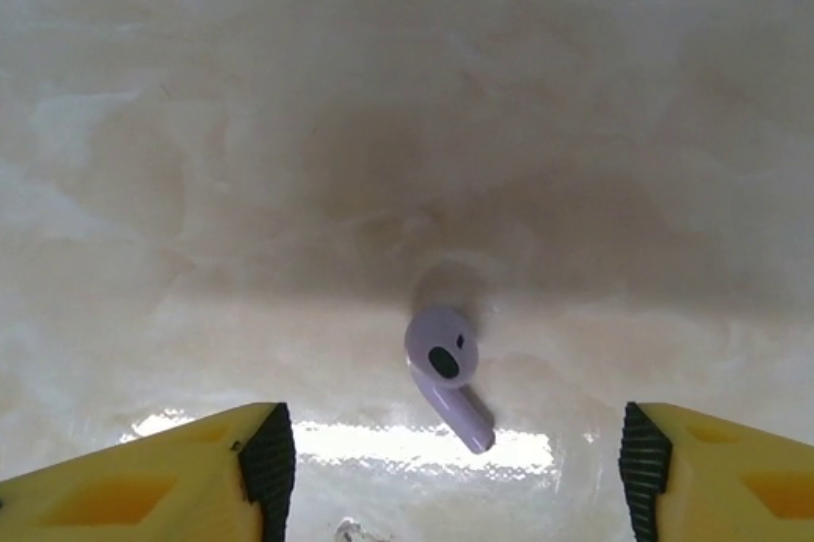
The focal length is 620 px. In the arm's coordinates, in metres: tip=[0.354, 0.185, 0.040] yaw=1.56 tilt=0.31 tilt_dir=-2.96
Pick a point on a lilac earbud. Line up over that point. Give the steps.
Lilac earbud: at (443, 354)
Where the gripper would land: (465, 371)
Error right in the picture ≈ -0.004 m
Error up in the picture ≈ 0.003 m
Picture right, in the arm's axes = (cos(yaw), sin(yaw)) = (cos(1.56), sin(1.56)) = (0.011, 1.000)
Picture up, in the arm's axes = (-sin(yaw), cos(yaw)) = (-1.000, 0.011)
Move = error right × picture right + error up × picture up = -0.004 × (0.011, 1.000) + 0.003 × (-1.000, 0.011) = (-0.003, -0.004) m
Target = tip + move = (0.354, 0.185) + (-0.003, -0.004) = (0.351, 0.181) m
Length of the move = √((-0.003)² + (-0.004)²) = 0.005 m
Lined up before the move (within 0.02 m)? 0.005 < 0.02, so yes
